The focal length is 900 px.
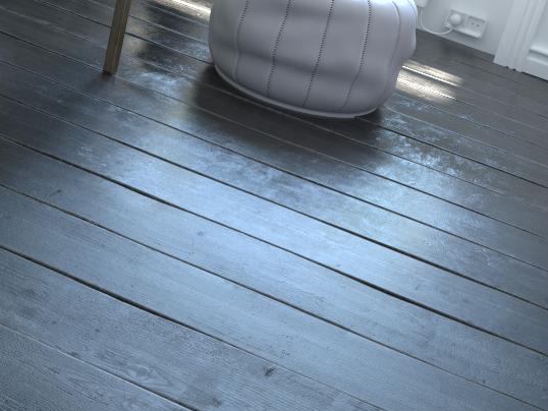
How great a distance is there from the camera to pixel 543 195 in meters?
2.37

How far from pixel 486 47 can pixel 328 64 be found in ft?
5.06

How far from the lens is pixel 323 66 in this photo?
2382 mm

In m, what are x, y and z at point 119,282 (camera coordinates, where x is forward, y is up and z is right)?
(1.55, -0.12, -0.25)

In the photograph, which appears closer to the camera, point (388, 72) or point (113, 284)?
point (113, 284)

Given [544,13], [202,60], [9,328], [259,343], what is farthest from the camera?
[544,13]

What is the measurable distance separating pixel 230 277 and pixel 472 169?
1.01m

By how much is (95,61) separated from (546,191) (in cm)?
127

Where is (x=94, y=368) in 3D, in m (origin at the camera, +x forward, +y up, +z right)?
(1.34, -0.23, -0.25)

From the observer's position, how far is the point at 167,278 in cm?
159

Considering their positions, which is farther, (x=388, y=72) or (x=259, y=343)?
(x=388, y=72)

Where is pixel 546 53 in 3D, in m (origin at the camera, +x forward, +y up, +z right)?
(3.48, 0.61, 1.09)

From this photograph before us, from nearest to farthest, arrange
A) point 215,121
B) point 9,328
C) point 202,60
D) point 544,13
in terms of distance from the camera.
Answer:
point 9,328 < point 215,121 < point 202,60 < point 544,13

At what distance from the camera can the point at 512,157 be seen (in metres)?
2.59

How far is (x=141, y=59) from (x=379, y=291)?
1.16 m

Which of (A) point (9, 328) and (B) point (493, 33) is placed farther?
(B) point (493, 33)

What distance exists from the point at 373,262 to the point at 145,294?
19.6 inches

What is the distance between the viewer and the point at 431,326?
1658 millimetres

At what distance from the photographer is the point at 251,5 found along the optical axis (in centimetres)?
239

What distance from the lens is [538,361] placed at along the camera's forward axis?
163 centimetres

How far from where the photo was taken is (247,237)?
1781 mm

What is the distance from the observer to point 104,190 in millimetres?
1819

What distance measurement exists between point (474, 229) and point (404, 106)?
2.59 feet
